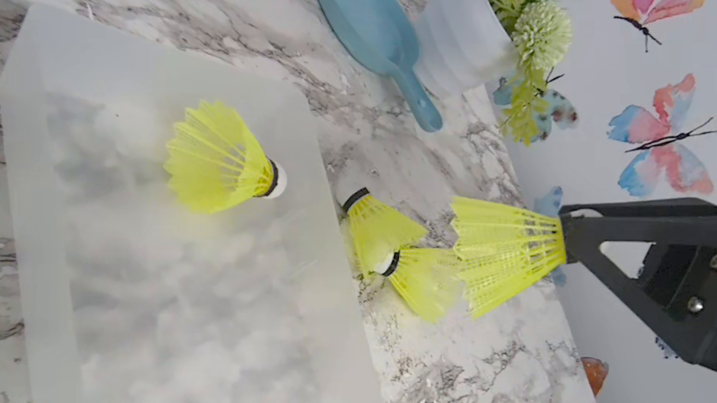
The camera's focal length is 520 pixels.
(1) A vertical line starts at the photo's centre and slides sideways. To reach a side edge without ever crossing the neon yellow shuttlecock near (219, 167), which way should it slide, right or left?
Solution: right
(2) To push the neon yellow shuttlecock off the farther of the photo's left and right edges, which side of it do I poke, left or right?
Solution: left
